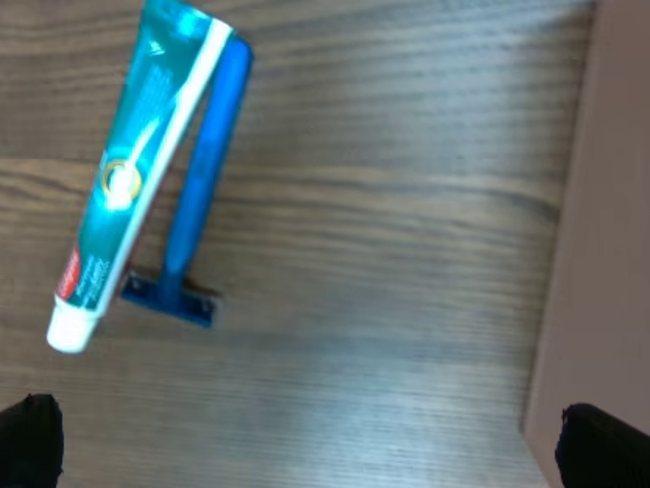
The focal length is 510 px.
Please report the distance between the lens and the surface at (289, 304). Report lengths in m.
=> In camera coordinates, the surface at (289, 304) has a depth of 0.218 metres.
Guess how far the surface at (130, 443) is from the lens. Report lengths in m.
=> The distance between the lens and the surface at (130, 443) is 0.239 metres.
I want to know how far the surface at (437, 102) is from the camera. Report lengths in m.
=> The range from the camera to the surface at (437, 102) is 0.194 metres.
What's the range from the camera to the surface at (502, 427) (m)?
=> From where the picture was taken, the surface at (502, 427) is about 0.229 metres away.
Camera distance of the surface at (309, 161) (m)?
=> From the look of it, the surface at (309, 161) is 0.202 metres from the camera.
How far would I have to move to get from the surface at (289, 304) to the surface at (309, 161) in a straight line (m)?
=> The distance separating the surface at (289, 304) and the surface at (309, 161) is roughly 0.062 metres.
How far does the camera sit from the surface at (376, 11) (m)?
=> The z-distance from the camera to the surface at (376, 11) is 0.187 metres.
